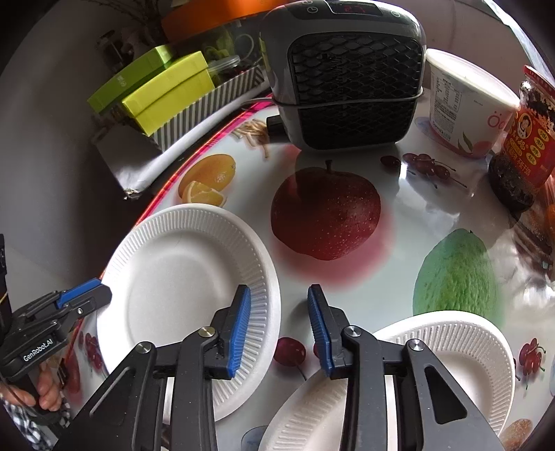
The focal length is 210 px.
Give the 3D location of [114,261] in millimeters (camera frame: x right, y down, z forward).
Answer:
(-154, 23, 159)

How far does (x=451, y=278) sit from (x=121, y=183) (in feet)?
1.38

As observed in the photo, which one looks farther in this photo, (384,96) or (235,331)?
(384,96)

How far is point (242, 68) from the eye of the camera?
295 mm

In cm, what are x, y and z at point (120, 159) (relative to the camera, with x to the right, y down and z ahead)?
(-32.2, -15.9, 33.2)

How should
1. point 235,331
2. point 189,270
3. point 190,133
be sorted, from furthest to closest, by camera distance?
point 190,133
point 189,270
point 235,331

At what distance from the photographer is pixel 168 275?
0.510ft

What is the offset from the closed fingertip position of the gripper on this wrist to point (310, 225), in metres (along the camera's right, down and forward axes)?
(0.023, -0.044, 0.021)

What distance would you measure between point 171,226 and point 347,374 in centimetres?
16.6

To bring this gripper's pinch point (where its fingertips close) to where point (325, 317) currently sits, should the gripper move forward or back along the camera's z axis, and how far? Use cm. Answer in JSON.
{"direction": "back", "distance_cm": 4.4}

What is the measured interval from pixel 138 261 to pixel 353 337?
0.18 metres

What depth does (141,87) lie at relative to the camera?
20.9 centimetres

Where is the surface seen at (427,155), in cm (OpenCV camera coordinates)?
(14.3, -7.6, 15.5)

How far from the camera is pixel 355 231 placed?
0.14 m

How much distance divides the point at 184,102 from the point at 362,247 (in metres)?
0.34

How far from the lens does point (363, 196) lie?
0.494ft

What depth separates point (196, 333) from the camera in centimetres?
7.7

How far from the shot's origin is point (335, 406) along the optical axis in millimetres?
89

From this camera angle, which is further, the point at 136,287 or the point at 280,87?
the point at 136,287

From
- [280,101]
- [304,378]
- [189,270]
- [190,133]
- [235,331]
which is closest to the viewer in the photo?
[235,331]

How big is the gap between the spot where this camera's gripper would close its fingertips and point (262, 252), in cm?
2.9

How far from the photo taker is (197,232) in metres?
0.16

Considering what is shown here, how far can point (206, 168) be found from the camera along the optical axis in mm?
208

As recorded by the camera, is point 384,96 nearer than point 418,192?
Yes

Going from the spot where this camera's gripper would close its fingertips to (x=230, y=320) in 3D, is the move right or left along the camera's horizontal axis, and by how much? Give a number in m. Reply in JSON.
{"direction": "left", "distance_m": 0.022}

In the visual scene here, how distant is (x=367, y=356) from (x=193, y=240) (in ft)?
0.48

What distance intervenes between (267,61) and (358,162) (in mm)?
110
